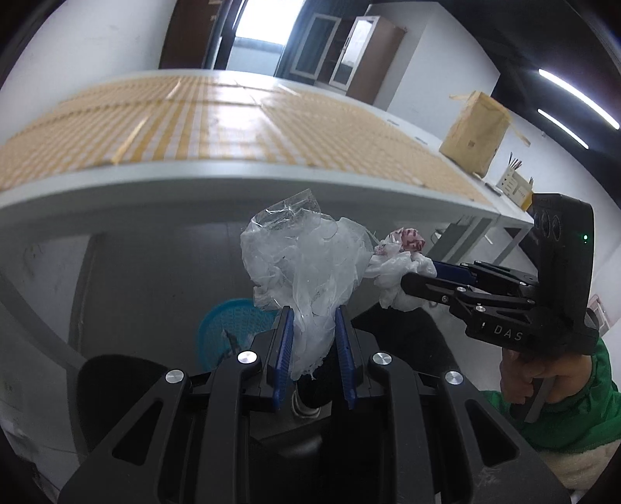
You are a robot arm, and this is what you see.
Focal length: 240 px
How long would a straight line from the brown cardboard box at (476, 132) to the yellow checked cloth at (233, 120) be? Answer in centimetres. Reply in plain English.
Around 86.8 cm, point to point.
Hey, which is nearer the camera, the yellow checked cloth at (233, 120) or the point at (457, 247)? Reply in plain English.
It's the yellow checked cloth at (233, 120).
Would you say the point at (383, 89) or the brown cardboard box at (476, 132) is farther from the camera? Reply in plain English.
I'd go with the point at (383, 89).
